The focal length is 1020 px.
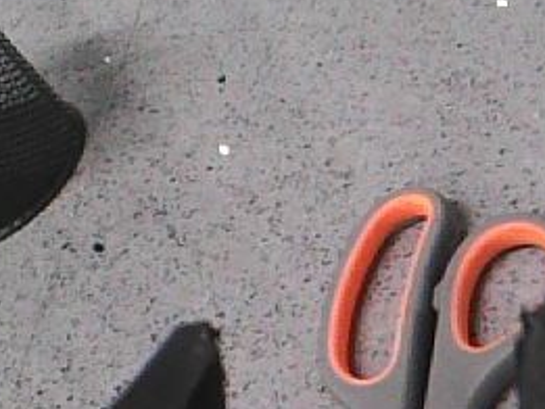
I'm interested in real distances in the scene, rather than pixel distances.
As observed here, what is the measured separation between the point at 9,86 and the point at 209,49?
0.09 meters

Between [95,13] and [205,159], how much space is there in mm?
144

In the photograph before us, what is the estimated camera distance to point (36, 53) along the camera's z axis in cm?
50.4

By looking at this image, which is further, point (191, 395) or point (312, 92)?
point (312, 92)

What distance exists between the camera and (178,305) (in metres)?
0.36

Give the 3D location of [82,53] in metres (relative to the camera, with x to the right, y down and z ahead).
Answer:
(-0.088, -0.071, 0.485)

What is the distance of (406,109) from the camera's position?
14.38 inches

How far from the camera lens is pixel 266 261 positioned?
1.152 feet

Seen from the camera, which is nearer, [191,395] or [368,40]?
[191,395]

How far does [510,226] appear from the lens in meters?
0.30

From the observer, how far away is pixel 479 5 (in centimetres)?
38.1

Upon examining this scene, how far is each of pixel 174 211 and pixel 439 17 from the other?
0.410ft

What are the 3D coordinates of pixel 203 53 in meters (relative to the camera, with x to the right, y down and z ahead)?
(-0.030, -0.065, 0.443)

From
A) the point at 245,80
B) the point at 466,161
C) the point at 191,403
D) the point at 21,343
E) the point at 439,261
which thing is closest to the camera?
the point at 191,403

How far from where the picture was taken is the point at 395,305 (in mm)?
316

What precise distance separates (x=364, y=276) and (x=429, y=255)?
0.093 ft

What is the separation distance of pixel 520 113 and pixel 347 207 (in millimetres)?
67

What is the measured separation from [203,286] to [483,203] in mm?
100

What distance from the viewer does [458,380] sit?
278 mm

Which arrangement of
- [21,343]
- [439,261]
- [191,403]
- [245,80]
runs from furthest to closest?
1. [245,80]
2. [21,343]
3. [439,261]
4. [191,403]

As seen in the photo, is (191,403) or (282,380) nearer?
(191,403)

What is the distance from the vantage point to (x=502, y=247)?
30.2 cm

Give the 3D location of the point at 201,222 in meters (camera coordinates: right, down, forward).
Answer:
(-0.025, 0.006, 0.377)
